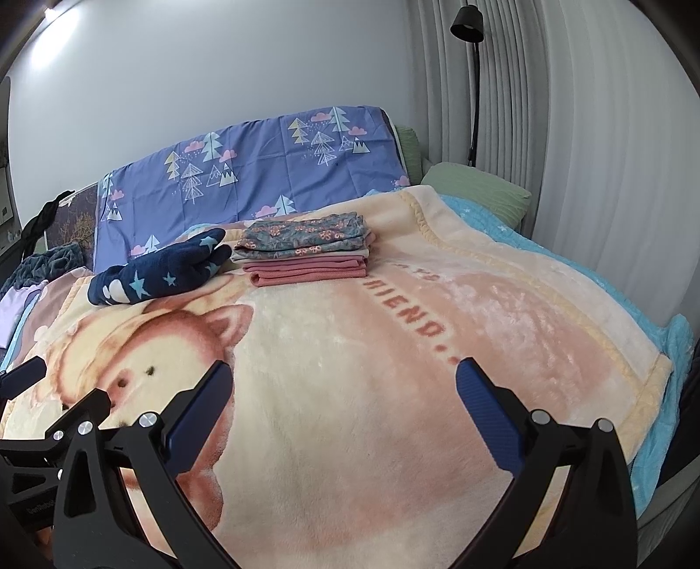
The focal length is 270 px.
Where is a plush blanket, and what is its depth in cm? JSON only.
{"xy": [344, 453], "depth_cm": 20.0}
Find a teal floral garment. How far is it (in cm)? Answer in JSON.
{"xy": [339, 232], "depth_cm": 45.1}
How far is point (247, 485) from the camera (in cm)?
17.8
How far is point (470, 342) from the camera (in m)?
0.28
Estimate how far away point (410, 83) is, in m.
1.26
